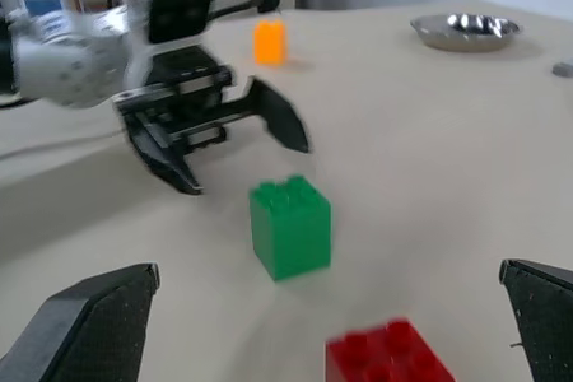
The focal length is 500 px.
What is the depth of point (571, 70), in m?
0.553
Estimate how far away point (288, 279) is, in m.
0.277
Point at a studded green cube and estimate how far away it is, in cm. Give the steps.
Position in the image: (288, 210)
Edges: (283, 182), (302, 273)
Apparent span = √((302 - 283)² + (273 - 182)²) = 93 px
Actual span ≈ 4.9 cm
Depth = focal length · actual span / apparent span = 500 · 4.9 / 93 = 26.3 cm
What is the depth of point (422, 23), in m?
0.690
